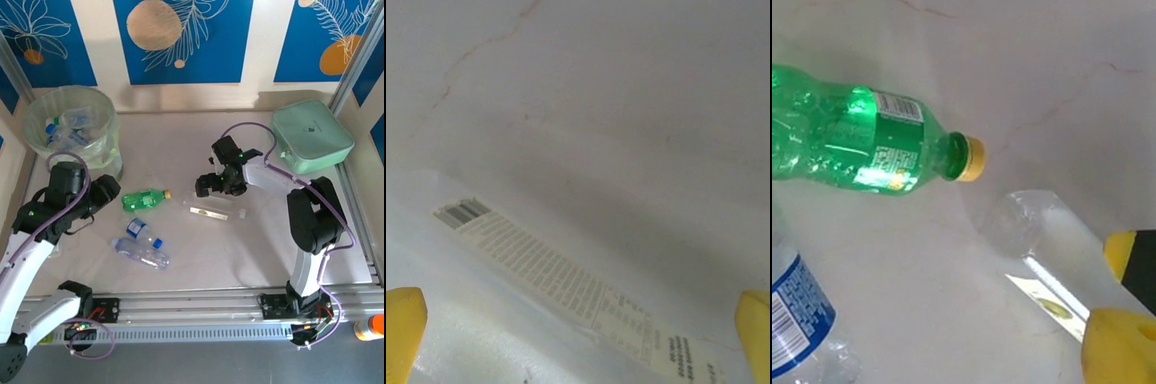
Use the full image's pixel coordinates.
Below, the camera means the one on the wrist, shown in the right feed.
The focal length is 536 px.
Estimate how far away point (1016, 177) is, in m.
0.423
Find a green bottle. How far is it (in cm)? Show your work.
Location: (836, 140)
Edge pixels: (843, 187), (857, 86)
Size in pixels = sqrt((857 - 843)^2 + (187 - 86)^2) = 102 px
Real size: about 5.7 cm
Depth = focal length * real size / size in pixels = 536 * 5.7 / 102 = 30.0 cm
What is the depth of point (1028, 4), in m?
0.450
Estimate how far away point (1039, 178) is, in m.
0.436
